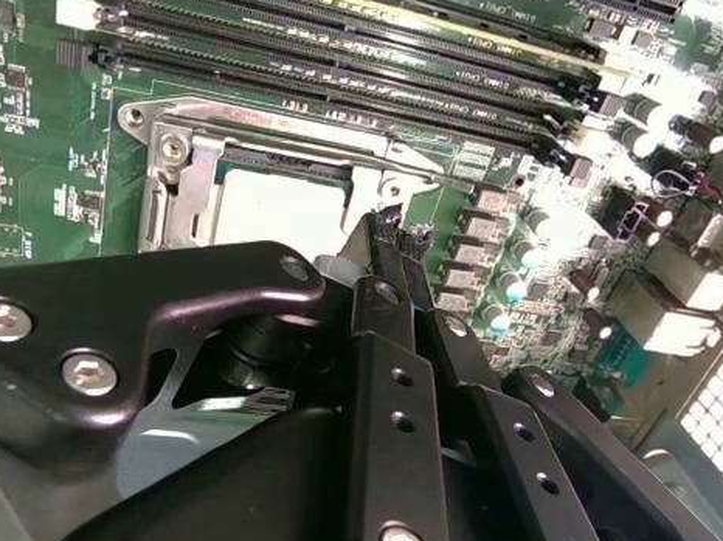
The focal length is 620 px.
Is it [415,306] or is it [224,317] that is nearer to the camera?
[224,317]

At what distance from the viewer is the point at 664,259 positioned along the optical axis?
231mm

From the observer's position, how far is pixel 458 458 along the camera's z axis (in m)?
0.095

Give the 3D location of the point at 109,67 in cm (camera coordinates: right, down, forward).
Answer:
(-6.5, -5.2, 15.6)

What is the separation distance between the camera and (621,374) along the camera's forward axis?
26.3cm

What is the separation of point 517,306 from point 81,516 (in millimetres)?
198

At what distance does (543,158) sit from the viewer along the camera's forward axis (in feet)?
0.638

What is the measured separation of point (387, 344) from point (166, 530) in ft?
0.160

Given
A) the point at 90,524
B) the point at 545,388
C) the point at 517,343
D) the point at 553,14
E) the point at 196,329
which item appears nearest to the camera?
the point at 90,524

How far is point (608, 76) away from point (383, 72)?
0.215 feet

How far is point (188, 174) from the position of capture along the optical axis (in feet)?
0.598

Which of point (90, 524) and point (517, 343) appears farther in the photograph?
point (517, 343)

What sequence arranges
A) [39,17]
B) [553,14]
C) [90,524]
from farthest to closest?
[553,14]
[39,17]
[90,524]

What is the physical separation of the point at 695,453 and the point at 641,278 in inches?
2.64

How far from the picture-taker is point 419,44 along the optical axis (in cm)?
18.0

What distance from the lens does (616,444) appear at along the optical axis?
0.112 meters

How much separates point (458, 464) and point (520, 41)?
0.138 meters

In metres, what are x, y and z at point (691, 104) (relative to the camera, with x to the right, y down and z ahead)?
(0.110, -0.055, 0.208)

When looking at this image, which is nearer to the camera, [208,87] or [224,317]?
[224,317]

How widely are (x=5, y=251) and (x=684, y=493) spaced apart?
247 millimetres

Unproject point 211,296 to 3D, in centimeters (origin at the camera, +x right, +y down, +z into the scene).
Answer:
(-2.3, 0.4, 9.5)

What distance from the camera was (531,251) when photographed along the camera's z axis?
0.219m

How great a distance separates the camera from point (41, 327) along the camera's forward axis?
0.073 m
